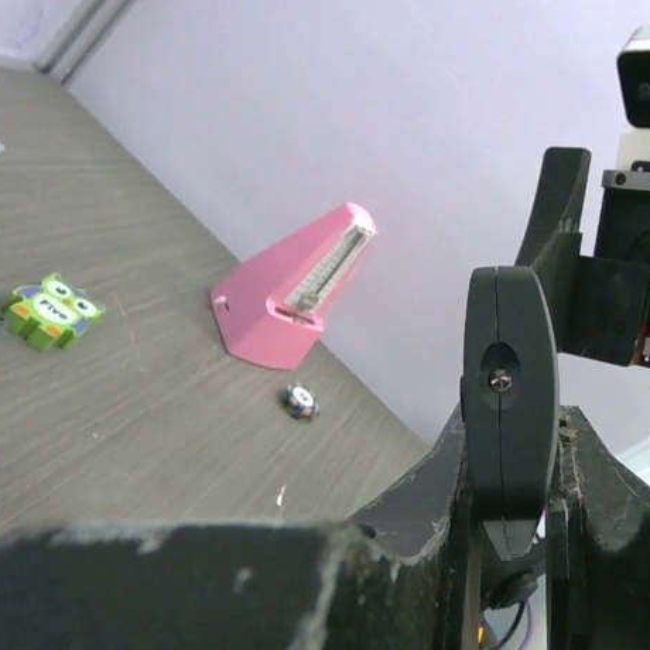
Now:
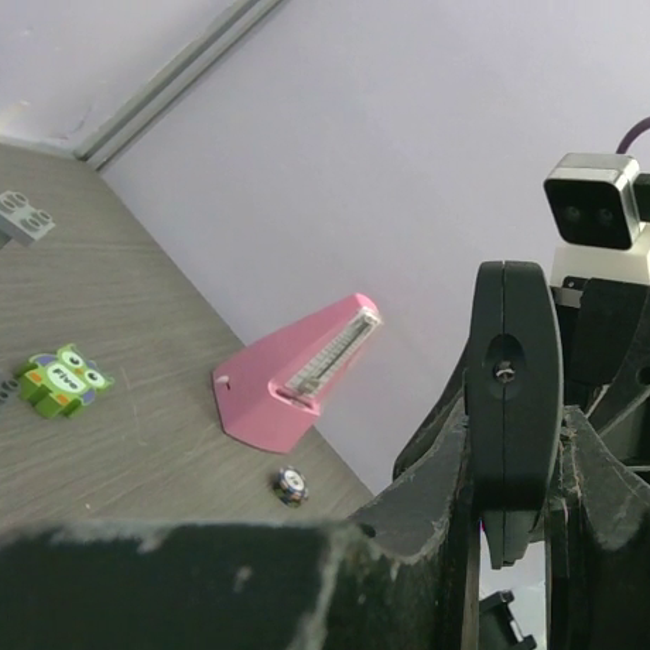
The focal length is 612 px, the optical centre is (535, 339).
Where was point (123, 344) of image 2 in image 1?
[113, 269]
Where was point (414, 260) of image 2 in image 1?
[407, 163]
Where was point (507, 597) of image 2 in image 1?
hidden
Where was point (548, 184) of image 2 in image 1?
moved
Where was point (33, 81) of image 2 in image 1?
out of view
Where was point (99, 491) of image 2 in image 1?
[104, 419]
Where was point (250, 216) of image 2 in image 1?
[231, 125]
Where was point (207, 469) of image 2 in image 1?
[213, 391]
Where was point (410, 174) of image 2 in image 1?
[395, 68]
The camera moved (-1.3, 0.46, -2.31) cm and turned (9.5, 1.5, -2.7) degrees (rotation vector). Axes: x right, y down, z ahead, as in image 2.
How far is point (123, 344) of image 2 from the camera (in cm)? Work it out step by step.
Same point in image 1: (113, 269)
Lens distortion: small
With the camera's turn undone = (113, 269) rotated by (-9.5, -1.5, 2.7) degrees = (94, 350)
Shift in x = 94 - 123 = -29 px
Pixels from centre = 94 - 535 = -441 px
Depth = (focal length × move right - pixels from centre × move ahead) / shift = (612 × (-1.3) - (-441) × (-2.31)) / (-29) = (-795.6 - 1018.71) / (-29) = -1814.31 / (-29) = 62.6 cm
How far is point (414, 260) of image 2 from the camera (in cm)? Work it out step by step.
Same point in image 1: (407, 163)
Lens distortion: small
With the camera's turn undone = (407, 163) rotated by (-9.5, -1.5, 2.7) degrees = (401, 262)
Shift in x = 401 - 414 = -13 px
Pixels from centre = 401 - 535 = -134 px
Depth = (focal length × move right - pixels from centre × move ahead) / shift = (612 × (-1.3) - (-134) × (-2.31)) / (-13) = (-795.6 - 309.54) / (-13) = -1105.14 / (-13) = 85.0 cm
